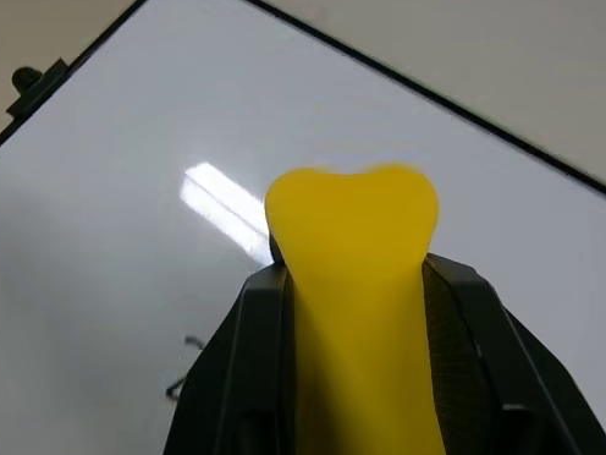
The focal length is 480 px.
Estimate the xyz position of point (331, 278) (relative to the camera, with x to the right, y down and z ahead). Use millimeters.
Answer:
(6, 10, 94)

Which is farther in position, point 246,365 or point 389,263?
point 389,263

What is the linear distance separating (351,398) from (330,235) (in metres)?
0.032

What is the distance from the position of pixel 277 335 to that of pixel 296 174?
0.047 m

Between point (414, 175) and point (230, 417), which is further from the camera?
point (414, 175)

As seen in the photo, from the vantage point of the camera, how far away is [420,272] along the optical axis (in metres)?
0.095

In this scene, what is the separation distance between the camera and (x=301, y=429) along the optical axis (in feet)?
0.284

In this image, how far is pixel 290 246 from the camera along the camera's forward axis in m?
0.098

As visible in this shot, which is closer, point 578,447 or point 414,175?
point 578,447

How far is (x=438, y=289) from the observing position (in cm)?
8.5

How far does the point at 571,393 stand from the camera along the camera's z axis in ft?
0.208

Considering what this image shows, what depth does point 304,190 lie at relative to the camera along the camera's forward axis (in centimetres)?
10.5

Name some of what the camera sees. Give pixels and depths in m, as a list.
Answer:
- yellow eraser [353,257]: 0.096 m

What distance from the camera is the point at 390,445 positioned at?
8.7cm

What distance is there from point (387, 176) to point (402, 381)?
0.044 meters

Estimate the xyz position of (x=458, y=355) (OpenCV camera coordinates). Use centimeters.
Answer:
(2.4, 2.0, 7.3)

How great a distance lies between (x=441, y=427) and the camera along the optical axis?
82 mm
